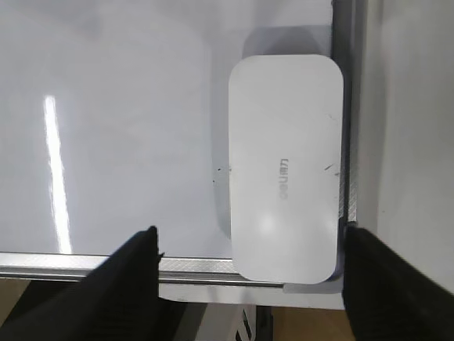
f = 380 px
Query: If the arm reached for the image centre instead of the board at 117,117, which way would it be off from the board at 117,117, left or right?
Result: Right.
Query: Suppose the picture is rotated 270 degrees clockwise. Is the board at 117,117 then in the top or bottom half?
Result: Bottom.
